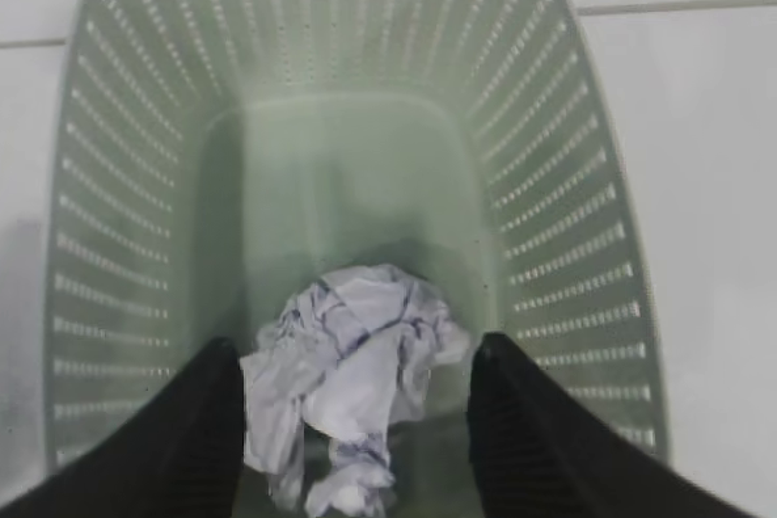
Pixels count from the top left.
Please estimate the fingertips' distance from the waste paper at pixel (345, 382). Use a full sentence. -> The waste paper is located 84mm from the end effector's fingertips.
